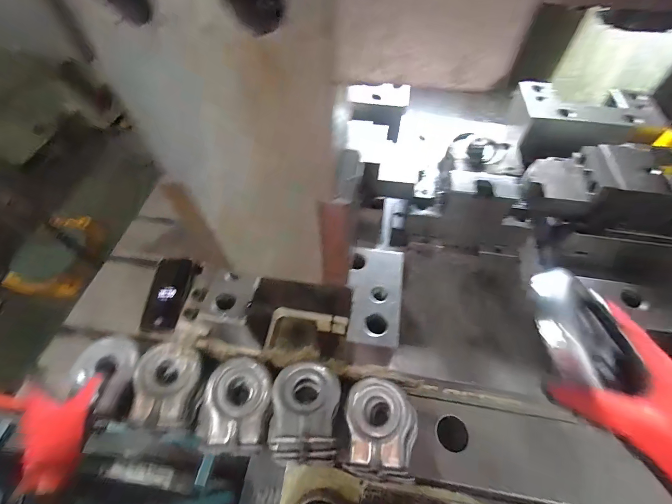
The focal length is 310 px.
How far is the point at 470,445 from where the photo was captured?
1.650 ft

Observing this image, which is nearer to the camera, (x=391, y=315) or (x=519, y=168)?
(x=391, y=315)

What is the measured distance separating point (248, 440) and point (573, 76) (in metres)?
1.345

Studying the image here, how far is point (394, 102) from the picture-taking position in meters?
0.617

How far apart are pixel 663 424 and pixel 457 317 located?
277 millimetres

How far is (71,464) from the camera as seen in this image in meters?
0.360

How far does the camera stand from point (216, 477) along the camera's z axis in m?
1.193

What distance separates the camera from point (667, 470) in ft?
0.677

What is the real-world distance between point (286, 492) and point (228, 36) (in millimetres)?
577

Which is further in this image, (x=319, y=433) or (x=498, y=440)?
(x=498, y=440)

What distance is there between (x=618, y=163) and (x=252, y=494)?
1.277 m

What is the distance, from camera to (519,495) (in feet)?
1.544

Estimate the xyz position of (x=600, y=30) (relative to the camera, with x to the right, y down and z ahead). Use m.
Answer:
(0.775, -0.647, 0.918)

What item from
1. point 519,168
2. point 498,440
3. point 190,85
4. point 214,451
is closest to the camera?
point 190,85

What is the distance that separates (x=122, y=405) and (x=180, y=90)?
0.568 meters

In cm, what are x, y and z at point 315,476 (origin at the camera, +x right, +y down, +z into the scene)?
(-3.1, 34.6, 48.4)

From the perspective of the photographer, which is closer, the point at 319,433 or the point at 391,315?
the point at 391,315

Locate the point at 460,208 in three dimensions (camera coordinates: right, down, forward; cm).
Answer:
(20.5, -7.2, 51.5)

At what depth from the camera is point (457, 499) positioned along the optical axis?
0.468 metres

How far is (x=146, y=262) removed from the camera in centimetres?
66.9

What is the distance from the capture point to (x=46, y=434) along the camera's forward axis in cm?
36.9

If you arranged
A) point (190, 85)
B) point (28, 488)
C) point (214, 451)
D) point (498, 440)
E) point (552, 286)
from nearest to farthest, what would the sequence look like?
point (190, 85) < point (552, 286) < point (28, 488) < point (214, 451) < point (498, 440)

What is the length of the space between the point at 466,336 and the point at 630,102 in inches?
22.75
